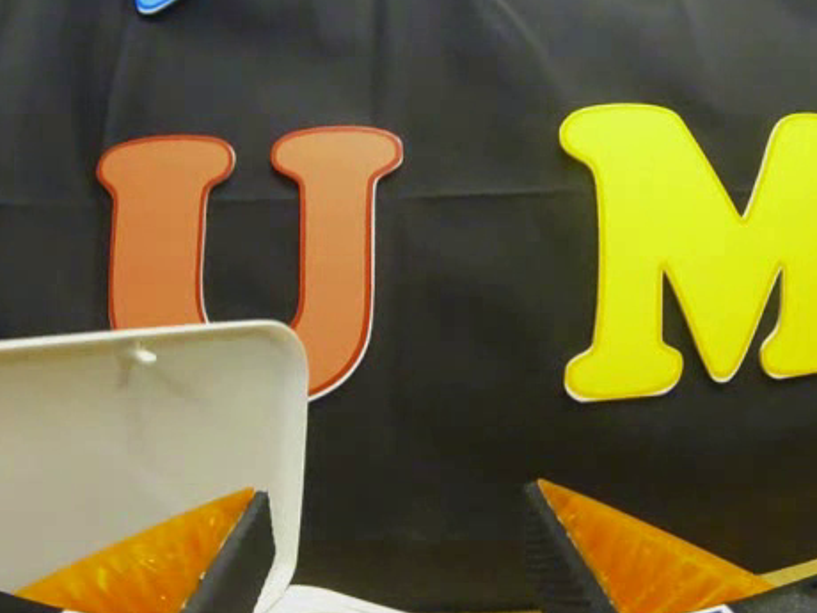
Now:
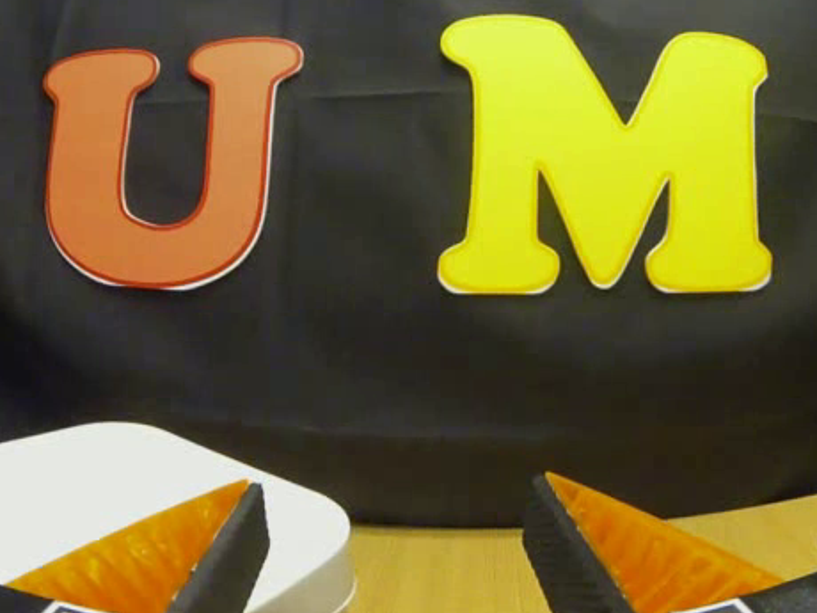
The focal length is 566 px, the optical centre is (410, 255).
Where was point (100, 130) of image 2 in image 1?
[170, 230]
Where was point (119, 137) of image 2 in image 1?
[194, 239]
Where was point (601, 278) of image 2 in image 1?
[720, 372]
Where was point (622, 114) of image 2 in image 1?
[738, 206]
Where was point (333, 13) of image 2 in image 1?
[428, 97]
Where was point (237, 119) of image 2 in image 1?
[333, 223]
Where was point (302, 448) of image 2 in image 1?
[413, 558]
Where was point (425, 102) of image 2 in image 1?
[540, 201]
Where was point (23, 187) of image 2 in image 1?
[81, 289]
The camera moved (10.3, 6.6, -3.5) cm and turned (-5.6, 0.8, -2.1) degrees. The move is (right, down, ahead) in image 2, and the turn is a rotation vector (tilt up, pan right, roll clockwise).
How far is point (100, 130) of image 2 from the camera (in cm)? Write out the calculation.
In image 1: (170, 230)
Lens distortion: too large to triangulate
Depth ≈ 54.3 cm
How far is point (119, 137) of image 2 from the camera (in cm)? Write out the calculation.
In image 1: (194, 239)
Lens distortion: too large to triangulate
Depth ≈ 54.4 cm
